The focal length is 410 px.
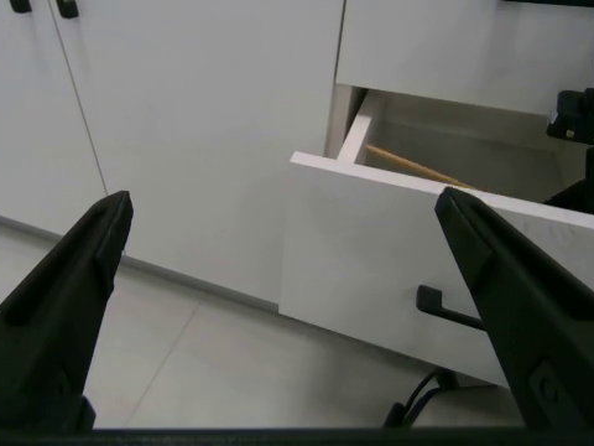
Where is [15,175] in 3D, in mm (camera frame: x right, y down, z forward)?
(-552, -94, 741)

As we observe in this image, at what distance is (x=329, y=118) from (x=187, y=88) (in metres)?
0.194

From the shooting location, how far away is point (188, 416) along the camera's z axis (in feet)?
2.257

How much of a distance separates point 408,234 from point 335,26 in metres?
0.244

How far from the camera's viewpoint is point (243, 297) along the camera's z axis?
0.823m

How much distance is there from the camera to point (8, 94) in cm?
62.5

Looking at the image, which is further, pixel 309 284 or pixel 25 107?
pixel 25 107

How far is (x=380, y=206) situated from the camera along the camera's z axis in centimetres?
33.1

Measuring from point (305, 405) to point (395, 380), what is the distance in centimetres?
17.6

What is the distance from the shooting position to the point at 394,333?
1.388 ft

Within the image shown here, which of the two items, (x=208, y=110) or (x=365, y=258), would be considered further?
(x=208, y=110)

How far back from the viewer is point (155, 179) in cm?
64.1

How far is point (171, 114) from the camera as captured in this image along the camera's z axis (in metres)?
0.559

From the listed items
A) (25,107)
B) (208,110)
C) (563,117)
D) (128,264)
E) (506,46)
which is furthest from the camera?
(128,264)

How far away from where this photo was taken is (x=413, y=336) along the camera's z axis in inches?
16.43

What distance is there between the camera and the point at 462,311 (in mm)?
372

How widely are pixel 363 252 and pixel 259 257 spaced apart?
0.338m

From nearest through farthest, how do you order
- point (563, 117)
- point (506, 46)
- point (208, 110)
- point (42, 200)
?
point (563, 117)
point (506, 46)
point (208, 110)
point (42, 200)

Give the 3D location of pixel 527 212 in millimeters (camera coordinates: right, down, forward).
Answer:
(159, -7, 296)

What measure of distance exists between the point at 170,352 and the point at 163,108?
46.4 cm

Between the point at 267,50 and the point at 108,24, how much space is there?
8.64 inches

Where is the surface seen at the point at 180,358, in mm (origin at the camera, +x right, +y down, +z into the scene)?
(-226, 261, 755)
